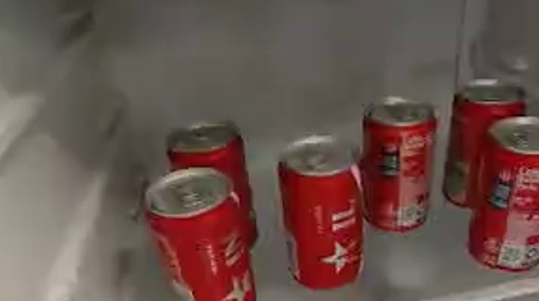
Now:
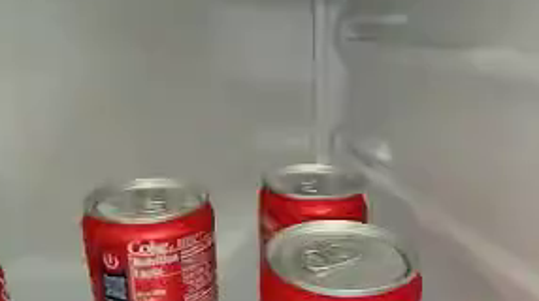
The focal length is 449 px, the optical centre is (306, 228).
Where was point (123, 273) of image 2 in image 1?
[396, 153]
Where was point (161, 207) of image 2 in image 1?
[411, 115]
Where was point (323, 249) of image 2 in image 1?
[522, 132]
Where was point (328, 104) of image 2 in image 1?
[472, 25]
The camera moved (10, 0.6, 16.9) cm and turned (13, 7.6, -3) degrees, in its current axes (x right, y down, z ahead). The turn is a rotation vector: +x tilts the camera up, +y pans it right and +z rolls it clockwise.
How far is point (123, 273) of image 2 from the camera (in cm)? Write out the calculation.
Same point in image 1: (396, 153)
Lens distortion: small
With the camera's turn undone = (396, 153) rotated by (-13, -7.6, 3) degrees = (336, 259)
Parallax in x = 336 - 123 = 213 px
Pixels from centre = 336 - 306 = 30 px
Depth = (focal length * move right - pixels from centre * move ahead) / parallax = (449 * 10 - 30 * 16.9) / 213 = (4490 - 507) / 213 = 3983 / 213 = 18.7 cm
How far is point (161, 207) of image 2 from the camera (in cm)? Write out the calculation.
Same point in image 1: (411, 115)
Lens distortion: small
With the camera's turn undone = (411, 115) rotated by (-13, -7.6, 3) degrees = (350, 224)
Parallax in x = 350 - 161 = 189 px
Pixels from centre = 350 - 306 = 44 px
Depth = (focal length * move right - pixels from centre * move ahead) / parallax = (449 * 10 - 44 * 16.9) / 189 = (4490 - 743.6) / 189 = 3746.4 / 189 = 19.8 cm
